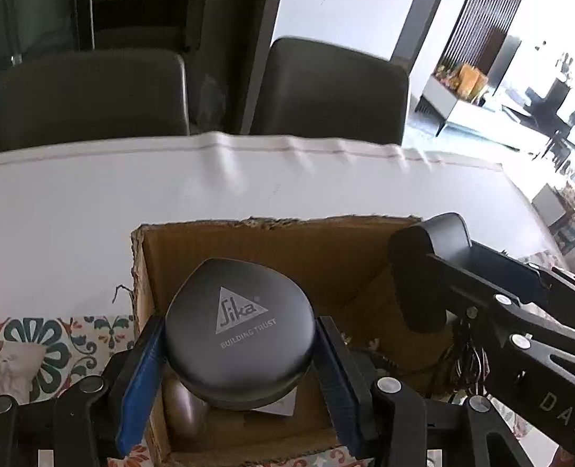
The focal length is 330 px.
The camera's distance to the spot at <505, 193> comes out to 69 centimetres.
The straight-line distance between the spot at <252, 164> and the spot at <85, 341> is 34 centimetres.
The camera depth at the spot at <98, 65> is 41 centimetres.
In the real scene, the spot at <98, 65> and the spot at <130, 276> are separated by 36 centimetres, point to point.
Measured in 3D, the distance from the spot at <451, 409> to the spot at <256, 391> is 6 centimetres.
